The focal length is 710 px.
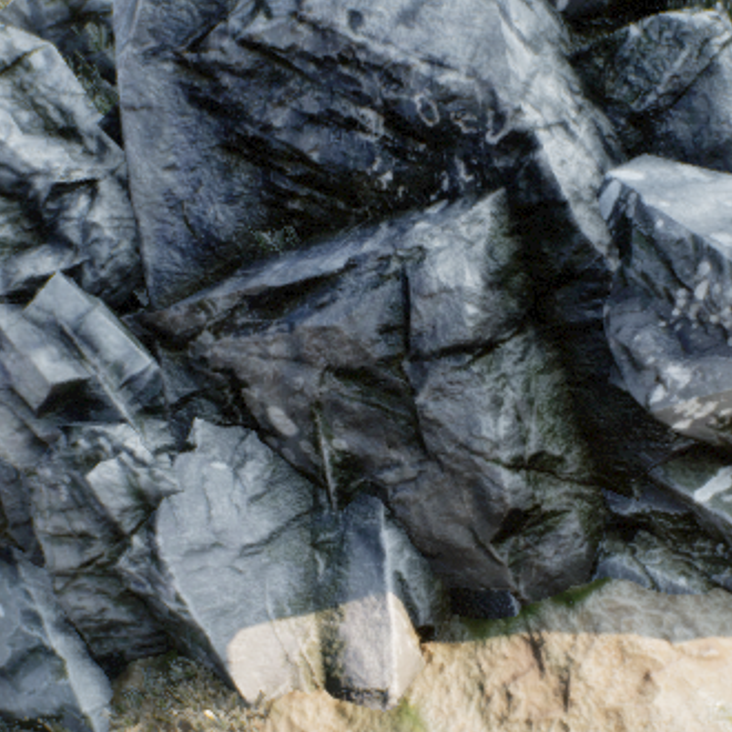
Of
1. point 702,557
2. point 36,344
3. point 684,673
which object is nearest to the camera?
point 684,673

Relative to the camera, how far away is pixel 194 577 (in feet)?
28.0

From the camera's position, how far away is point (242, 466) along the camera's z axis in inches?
353

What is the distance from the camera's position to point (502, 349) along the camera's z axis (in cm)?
749

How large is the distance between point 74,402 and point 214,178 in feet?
10.3

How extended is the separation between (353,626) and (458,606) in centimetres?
131

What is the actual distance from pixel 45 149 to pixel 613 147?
21.6ft

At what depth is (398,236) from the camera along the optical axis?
754 cm

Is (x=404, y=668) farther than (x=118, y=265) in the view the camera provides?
No

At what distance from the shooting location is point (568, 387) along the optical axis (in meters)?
7.93

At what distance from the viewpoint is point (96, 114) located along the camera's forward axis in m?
9.65

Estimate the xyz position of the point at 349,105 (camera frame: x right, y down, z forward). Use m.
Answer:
(-0.12, -2.79, 8.06)

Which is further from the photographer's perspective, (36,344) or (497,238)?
(36,344)

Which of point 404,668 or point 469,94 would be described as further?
point 404,668

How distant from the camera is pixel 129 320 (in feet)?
30.0

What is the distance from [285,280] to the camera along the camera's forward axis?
26.3ft

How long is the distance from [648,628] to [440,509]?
9.08 ft

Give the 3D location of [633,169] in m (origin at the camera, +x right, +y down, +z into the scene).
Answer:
(2.87, -2.07, 7.45)

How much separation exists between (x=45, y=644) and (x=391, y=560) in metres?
4.53

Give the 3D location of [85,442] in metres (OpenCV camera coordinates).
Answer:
(-3.21, 0.94, 8.74)

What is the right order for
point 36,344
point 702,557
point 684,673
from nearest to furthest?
point 684,673 < point 702,557 < point 36,344

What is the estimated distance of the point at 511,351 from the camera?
7532mm

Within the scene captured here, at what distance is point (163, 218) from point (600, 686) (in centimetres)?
734
